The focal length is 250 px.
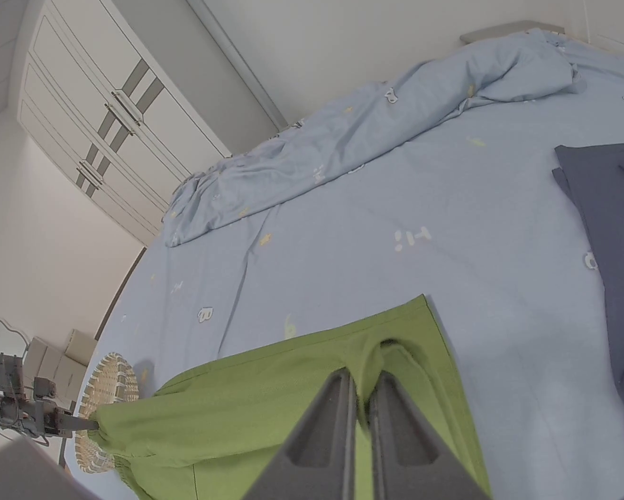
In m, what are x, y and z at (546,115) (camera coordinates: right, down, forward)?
(0.401, -0.244, 0.273)

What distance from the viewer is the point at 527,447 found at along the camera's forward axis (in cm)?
10.7

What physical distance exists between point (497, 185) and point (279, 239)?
379 millimetres

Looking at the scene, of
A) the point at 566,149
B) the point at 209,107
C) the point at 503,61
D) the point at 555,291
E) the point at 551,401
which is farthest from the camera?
the point at 209,107

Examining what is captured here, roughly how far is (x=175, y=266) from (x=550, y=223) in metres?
0.897

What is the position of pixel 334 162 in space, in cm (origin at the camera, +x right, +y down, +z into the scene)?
(4.5, -18.5, 50.1)

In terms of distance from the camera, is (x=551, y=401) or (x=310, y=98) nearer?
(x=551, y=401)

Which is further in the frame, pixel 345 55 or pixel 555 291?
pixel 345 55

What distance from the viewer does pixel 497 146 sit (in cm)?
30.1

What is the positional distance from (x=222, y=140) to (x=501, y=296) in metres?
1.275

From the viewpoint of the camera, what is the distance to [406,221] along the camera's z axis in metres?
0.319

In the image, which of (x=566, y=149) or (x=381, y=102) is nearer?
(x=566, y=149)

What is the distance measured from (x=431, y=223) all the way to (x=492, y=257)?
95 millimetres

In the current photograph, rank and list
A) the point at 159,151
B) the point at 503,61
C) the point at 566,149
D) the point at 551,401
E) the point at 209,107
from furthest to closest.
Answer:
the point at 159,151
the point at 209,107
the point at 503,61
the point at 566,149
the point at 551,401

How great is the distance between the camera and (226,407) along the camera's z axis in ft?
0.876

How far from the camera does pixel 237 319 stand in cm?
39.9

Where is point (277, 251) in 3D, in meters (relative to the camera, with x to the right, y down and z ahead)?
(-0.063, 0.003, 0.454)

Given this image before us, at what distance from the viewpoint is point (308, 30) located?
1.042 metres

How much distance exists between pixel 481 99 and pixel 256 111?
1.324 meters

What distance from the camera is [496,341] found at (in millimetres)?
170

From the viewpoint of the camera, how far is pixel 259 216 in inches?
23.78

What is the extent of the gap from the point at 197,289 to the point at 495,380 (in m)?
0.578

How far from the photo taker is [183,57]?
3.163 feet
